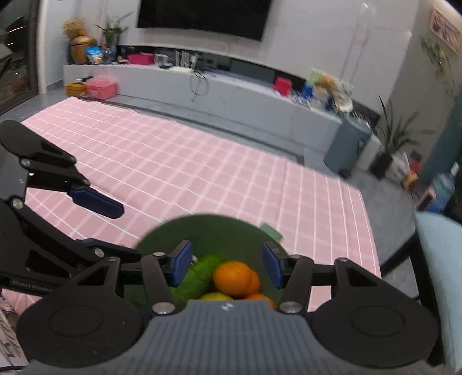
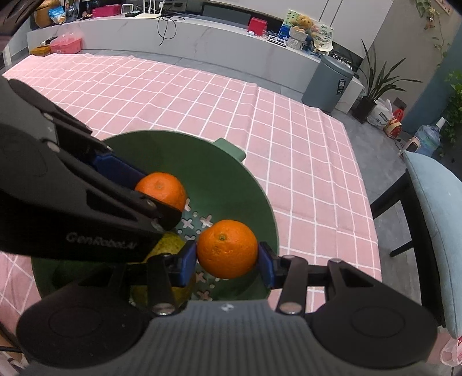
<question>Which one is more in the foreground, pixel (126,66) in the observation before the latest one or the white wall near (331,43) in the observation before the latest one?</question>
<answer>The white wall near (331,43) in the observation before the latest one, it seems.</answer>
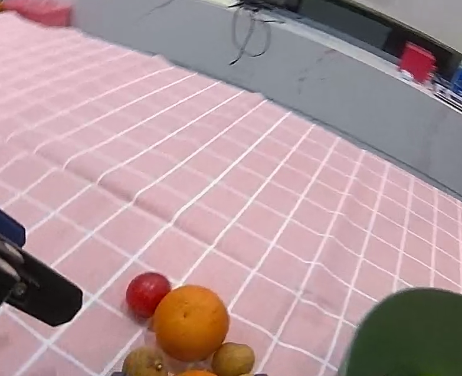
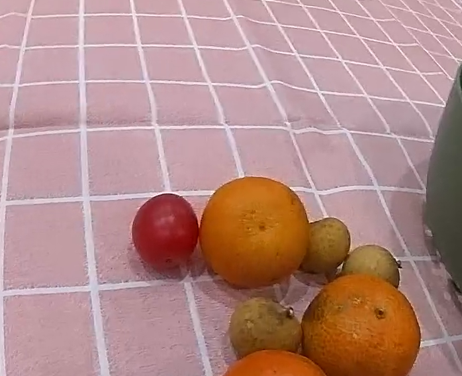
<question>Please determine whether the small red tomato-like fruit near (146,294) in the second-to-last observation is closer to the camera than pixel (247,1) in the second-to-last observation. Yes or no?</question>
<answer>Yes</answer>
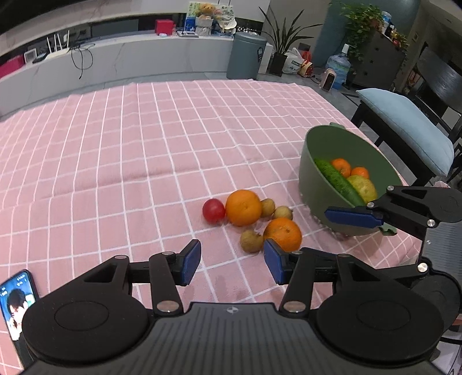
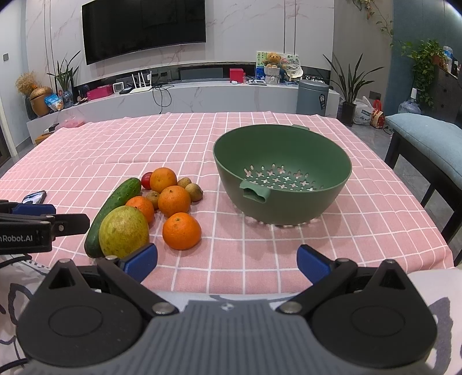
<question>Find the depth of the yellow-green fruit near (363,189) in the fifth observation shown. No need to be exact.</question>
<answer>Estimated at 0.3 metres.</answer>
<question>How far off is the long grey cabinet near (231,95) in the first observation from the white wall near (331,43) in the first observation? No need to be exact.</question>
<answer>Approximately 0.9 metres.</answer>
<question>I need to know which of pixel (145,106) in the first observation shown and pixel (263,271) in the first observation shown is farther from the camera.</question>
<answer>It's pixel (145,106) in the first observation shown.</answer>
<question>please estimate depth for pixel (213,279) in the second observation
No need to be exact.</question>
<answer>That's 0.2 metres.</answer>
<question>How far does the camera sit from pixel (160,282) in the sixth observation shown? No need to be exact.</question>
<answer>Looks like 0.2 metres.</answer>
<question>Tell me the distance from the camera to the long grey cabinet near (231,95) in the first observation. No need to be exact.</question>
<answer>Close to 1.5 metres.</answer>
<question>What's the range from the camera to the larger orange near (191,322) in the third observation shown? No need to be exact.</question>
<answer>Around 0.2 metres.</answer>
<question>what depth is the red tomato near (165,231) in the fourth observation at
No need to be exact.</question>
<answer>Its depth is about 0.2 metres.</answer>
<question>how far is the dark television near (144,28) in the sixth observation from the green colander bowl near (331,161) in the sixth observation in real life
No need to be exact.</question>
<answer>roughly 1.9 metres</answer>
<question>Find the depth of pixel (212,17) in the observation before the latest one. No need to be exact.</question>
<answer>Roughly 1.3 metres from the viewpoint.</answer>
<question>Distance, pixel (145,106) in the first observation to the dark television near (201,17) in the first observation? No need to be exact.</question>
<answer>Estimated: 0.9 metres.</answer>
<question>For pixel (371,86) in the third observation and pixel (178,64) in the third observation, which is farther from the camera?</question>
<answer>Pixel (178,64) in the third observation is more distant.</answer>
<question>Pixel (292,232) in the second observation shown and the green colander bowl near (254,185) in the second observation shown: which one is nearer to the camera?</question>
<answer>The green colander bowl near (254,185) in the second observation shown is in front.</answer>
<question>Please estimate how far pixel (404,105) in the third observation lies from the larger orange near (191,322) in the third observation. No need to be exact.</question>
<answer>Around 1.5 metres, point to point.</answer>
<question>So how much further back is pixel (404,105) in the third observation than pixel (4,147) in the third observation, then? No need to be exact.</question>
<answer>Pixel (404,105) in the third observation sits 1.2 metres further back.</answer>
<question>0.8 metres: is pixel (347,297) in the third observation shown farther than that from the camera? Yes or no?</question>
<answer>No</answer>
